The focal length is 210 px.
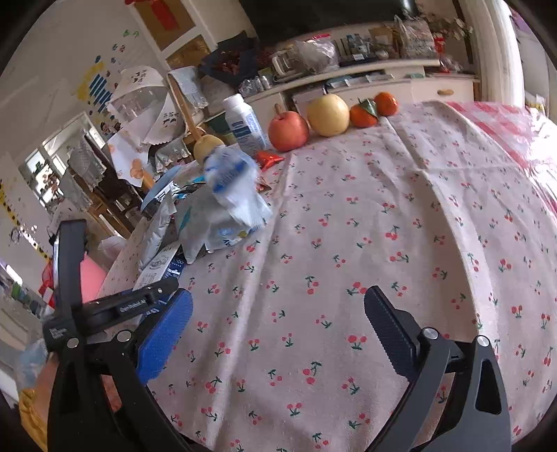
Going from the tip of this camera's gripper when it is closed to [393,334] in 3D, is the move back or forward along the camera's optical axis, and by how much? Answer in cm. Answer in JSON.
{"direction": "back", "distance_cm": 5.6}

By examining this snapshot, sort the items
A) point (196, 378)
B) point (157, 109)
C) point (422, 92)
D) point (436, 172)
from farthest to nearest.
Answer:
point (157, 109) > point (422, 92) > point (436, 172) > point (196, 378)

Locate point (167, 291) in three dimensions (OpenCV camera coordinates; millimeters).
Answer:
(-121, 66, 202)

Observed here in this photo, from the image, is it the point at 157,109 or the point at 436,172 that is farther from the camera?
the point at 157,109

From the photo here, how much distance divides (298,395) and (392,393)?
0.068 m

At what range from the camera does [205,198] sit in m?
0.250

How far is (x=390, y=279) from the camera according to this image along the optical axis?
0.157 m

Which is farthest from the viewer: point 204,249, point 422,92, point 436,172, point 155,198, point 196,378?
point 422,92

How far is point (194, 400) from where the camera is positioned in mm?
137

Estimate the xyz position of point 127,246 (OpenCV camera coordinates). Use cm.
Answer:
(-35.4, 3.8, 40.6)

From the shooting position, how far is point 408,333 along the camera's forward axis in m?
0.065

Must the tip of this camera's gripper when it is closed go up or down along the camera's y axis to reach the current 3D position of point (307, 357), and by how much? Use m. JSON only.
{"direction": "down", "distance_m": 0.060}

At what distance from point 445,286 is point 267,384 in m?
0.159

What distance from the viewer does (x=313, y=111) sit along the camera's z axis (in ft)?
1.112

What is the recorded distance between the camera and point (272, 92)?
1169 mm

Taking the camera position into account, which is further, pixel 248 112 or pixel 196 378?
pixel 248 112

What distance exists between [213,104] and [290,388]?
1757 millimetres

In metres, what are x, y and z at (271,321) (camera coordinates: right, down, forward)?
(-0.007, 0.079, 0.174)

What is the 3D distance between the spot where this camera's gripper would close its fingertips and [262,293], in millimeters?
75

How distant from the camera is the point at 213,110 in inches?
56.34

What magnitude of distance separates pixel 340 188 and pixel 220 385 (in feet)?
0.823

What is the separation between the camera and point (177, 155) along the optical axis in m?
1.416

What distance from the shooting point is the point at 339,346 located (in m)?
0.139

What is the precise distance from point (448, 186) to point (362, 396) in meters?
0.227

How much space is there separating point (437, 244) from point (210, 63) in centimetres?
168.7

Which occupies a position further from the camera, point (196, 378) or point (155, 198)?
point (155, 198)

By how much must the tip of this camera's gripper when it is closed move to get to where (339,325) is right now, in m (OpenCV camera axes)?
(0.045, 0.037, 0.021)
